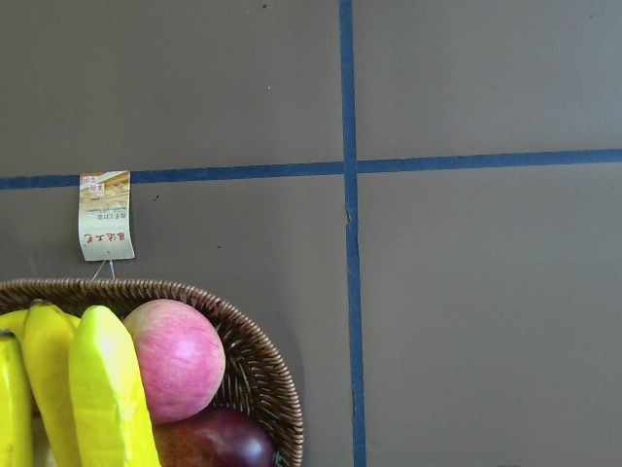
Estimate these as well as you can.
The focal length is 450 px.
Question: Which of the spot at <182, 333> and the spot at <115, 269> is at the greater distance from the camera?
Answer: the spot at <115, 269>

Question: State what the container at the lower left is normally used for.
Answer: It is normally used for holding or carrying things such as fruit.

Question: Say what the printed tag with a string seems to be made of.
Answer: It seems to be made of paper or thin card.

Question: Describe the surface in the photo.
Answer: A flat grey-brown surface with blue lines

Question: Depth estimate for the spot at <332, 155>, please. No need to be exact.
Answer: 0.36 m

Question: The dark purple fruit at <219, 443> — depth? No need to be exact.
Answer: 0.31 m

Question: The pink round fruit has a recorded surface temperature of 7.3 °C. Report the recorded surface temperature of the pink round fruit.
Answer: 7.3 °C

